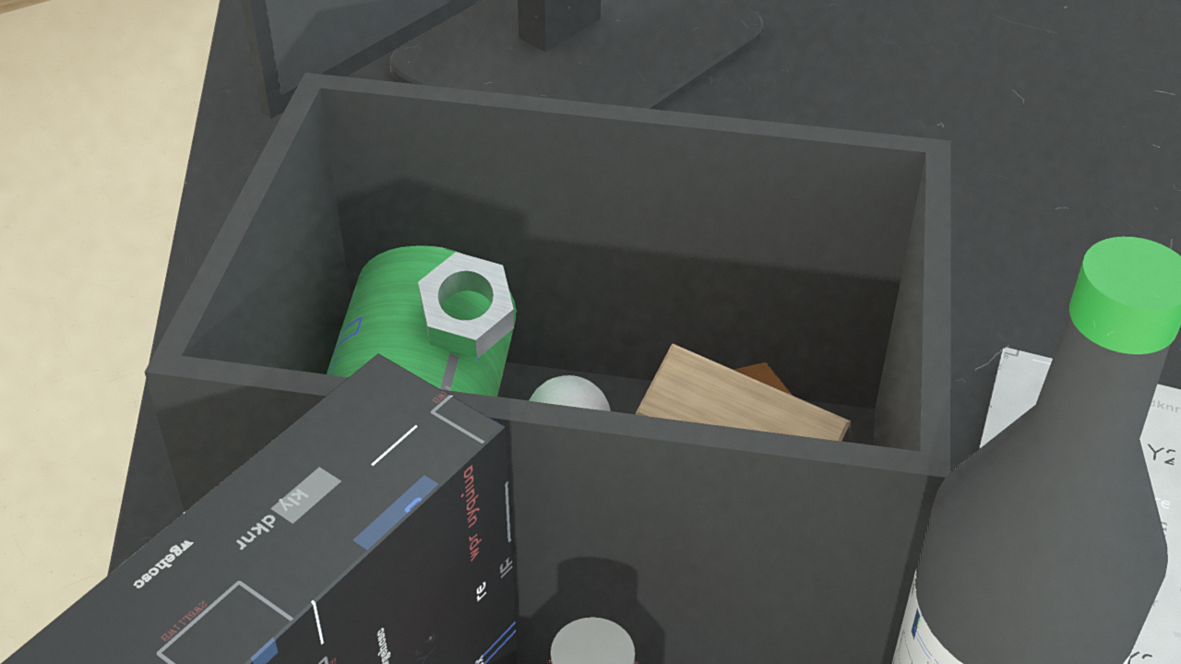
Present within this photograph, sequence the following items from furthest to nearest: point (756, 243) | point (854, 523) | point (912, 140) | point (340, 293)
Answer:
point (340, 293)
point (756, 243)
point (912, 140)
point (854, 523)

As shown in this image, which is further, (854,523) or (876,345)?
(876,345)

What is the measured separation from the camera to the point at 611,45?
101.4 centimetres

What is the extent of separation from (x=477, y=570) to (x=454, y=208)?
0.805ft

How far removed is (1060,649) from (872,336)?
0.290 metres

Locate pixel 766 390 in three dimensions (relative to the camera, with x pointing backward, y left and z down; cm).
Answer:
(-62.3, -7.2, 2.4)

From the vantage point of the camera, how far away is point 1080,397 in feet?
1.428

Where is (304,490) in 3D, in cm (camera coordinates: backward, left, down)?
(-49.2, 9.3, 5.2)

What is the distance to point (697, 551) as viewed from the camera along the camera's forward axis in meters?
0.588

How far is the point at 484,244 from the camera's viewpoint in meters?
0.753

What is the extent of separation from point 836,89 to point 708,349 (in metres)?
0.294

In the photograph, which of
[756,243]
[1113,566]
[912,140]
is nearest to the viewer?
[1113,566]

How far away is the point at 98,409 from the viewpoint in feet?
5.631

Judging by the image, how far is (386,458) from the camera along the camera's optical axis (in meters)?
0.502

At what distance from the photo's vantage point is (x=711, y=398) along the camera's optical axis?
625mm

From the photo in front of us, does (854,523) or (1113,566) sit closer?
(1113,566)

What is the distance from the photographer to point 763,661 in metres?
0.631

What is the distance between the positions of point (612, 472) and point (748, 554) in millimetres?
66

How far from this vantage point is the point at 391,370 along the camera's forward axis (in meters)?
0.531

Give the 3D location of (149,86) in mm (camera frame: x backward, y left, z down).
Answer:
(-2170, 634, -353)

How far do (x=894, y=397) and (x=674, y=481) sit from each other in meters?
0.159

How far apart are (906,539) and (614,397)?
10.07 inches
